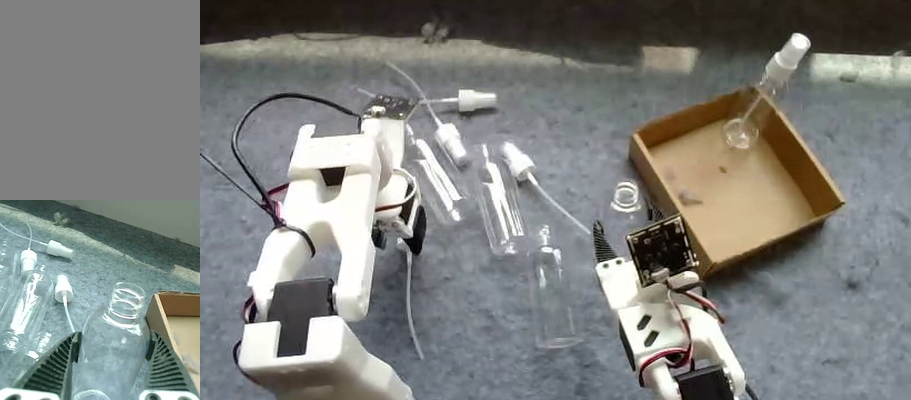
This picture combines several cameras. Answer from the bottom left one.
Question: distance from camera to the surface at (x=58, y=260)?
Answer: 30.8 cm

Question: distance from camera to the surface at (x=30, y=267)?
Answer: 26.6 cm

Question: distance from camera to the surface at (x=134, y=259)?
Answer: 33.5 cm

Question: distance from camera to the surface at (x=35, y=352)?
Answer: 19.8 cm

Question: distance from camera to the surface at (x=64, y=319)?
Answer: 23.0 cm

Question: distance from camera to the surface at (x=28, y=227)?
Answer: 36.4 cm

